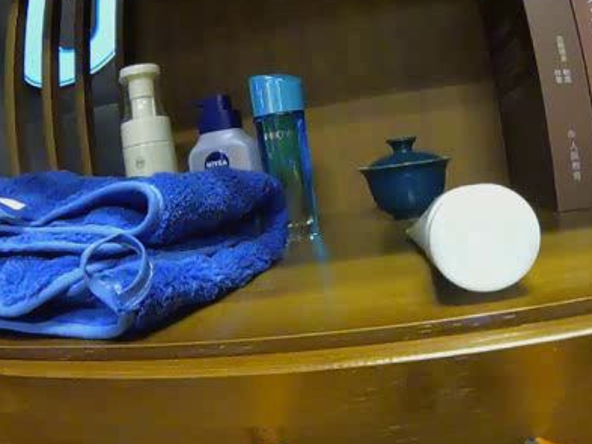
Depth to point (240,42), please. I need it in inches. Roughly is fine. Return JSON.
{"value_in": 19}

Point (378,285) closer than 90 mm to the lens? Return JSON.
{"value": false}

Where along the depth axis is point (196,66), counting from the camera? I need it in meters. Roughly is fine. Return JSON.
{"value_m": 0.50}

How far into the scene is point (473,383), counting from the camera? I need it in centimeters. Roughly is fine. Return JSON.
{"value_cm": 12}

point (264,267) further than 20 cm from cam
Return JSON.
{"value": true}

